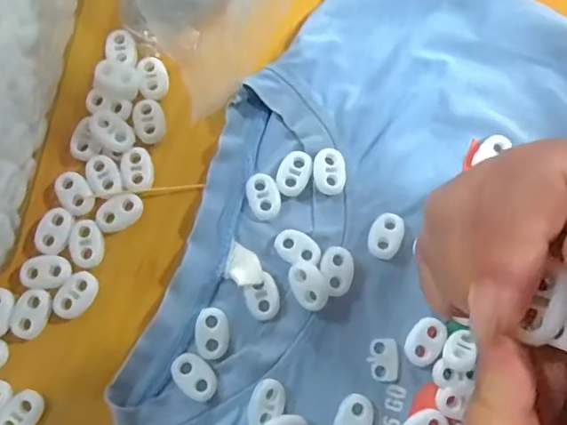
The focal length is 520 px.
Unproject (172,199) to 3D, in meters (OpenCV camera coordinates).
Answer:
(-0.053, -0.006, 0.251)

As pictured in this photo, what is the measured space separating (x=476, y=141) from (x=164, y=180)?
15.4cm

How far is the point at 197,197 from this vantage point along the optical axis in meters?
0.25

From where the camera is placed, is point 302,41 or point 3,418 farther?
point 302,41

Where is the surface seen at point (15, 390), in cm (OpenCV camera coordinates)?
(-11.6, 7.7, 22.7)

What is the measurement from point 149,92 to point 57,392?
0.14m

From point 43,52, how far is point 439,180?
195 millimetres

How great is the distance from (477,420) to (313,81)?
178mm

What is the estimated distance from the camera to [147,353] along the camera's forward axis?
0.764ft

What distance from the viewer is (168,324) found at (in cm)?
23.7

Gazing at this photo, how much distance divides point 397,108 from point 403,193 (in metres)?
0.04

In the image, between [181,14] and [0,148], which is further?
[181,14]

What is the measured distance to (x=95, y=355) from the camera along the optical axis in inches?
9.22

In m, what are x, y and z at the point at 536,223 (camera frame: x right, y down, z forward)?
(0.059, 0.003, 0.122)

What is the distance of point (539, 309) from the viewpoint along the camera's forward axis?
0.13 metres

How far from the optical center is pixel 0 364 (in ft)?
0.75

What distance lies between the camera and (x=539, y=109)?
0.858 ft

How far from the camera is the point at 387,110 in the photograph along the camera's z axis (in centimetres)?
25.6

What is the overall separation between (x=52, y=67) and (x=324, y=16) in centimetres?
13.5

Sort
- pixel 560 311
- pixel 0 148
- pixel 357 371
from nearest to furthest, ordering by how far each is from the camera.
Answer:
1. pixel 560 311
2. pixel 0 148
3. pixel 357 371

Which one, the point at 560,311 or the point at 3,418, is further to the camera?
the point at 3,418

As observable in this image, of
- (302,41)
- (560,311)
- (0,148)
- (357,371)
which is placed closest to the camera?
(560,311)

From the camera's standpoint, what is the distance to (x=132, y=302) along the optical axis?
24.1 centimetres
